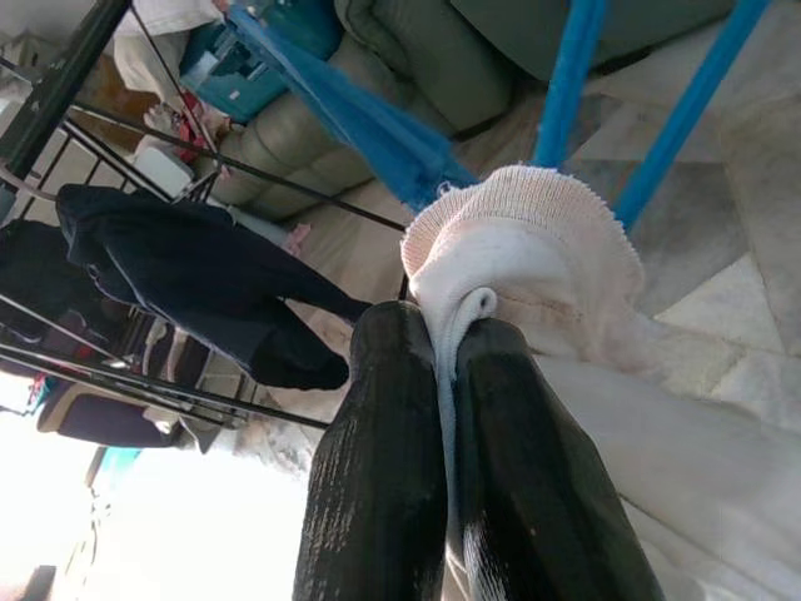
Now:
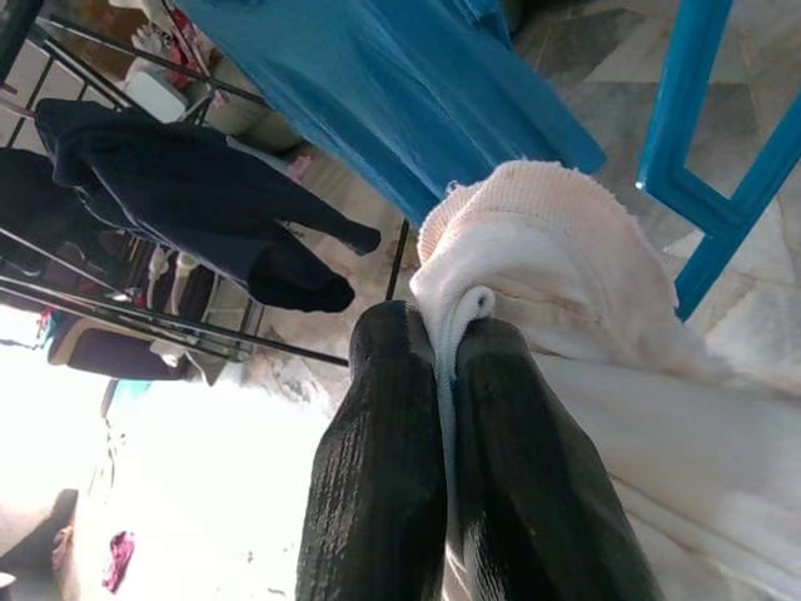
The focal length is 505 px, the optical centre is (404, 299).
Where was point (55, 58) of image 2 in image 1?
[72, 136]
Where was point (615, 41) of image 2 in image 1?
[597, 123]
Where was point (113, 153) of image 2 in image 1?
[127, 234]
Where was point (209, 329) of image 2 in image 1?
[204, 397]
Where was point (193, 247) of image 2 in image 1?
[201, 324]
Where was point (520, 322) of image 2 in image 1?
moved
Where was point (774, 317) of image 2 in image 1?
[765, 385]
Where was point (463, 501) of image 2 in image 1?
on the gripper
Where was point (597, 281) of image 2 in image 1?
moved
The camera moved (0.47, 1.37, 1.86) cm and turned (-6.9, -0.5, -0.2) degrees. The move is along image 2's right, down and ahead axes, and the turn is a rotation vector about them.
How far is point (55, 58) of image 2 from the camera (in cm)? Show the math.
In image 1: (72, 136)
Lens distortion: small
Without the rotation = (72, 136) rotated by (6.9, 0.5, 0.2) degrees = (63, 66)
Parallax in x = 63 − 55 = 8 px, too small to triangulate
Depth by eye ≈ 111.1 cm
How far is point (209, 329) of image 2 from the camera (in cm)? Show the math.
In image 1: (204, 397)
Lens distortion: small
Without the rotation = (204, 397) rotated by (6.9, 0.5, 0.2) degrees = (212, 334)
Parallax in y = 334 − 329 = 5 px, too small to triangulate
Depth by eye ≈ 108.5 cm
